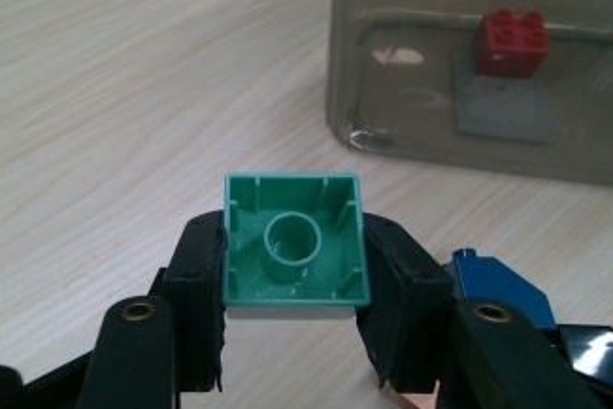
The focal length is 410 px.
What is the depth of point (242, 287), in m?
0.104
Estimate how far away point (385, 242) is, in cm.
8.9
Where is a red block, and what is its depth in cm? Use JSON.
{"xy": [512, 40], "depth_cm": 23.1}
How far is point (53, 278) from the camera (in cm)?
20.1
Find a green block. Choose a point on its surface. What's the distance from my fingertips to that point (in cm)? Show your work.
Where the fingertips would meet: pixel (289, 253), depth ≈ 11.4 cm
Green block: pixel (276, 229), depth ≈ 10.3 cm
Forward = object depth − fingertip depth = 10.3 − 11.4 = -1.1 cm
Right of the fingertips ≈ -0.4 cm
Down from the fingertips ≈ -0.7 cm
Total distance = √(forward² + right² + down²) = √((-1.1)² + (-0.4)² + (-0.7)²) = 1.4 cm
